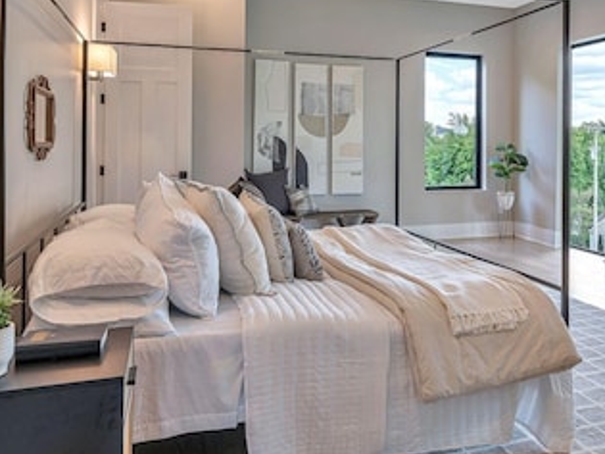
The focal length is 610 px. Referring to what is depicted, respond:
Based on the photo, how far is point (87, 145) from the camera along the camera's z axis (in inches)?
179

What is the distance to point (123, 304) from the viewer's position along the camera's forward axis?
7.19ft

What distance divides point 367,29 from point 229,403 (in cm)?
586

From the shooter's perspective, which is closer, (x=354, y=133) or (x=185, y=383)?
(x=185, y=383)

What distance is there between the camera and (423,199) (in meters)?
7.68

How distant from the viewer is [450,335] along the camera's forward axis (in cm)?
232

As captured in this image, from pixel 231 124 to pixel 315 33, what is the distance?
1.85 metres

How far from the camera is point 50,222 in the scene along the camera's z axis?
132 inches

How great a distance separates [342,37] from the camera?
716 centimetres

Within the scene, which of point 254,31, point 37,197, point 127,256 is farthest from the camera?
point 254,31

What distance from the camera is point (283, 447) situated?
229 centimetres

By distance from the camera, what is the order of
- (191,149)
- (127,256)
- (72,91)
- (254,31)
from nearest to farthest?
(127,256), (72,91), (191,149), (254,31)

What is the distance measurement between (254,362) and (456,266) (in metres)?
1.15

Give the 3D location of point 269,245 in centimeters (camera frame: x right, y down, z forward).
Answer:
(-13, 8, 289)

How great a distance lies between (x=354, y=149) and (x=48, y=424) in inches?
231

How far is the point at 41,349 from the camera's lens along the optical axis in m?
1.75

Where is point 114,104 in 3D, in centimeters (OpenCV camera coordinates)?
(-157, -106, 555)

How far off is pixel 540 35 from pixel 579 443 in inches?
231

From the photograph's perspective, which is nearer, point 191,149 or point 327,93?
point 191,149

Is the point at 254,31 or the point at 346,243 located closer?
the point at 346,243

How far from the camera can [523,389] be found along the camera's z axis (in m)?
2.52

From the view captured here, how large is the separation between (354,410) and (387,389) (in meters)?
0.14

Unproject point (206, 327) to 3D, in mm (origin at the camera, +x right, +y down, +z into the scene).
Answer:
(-326, 353, 2323)
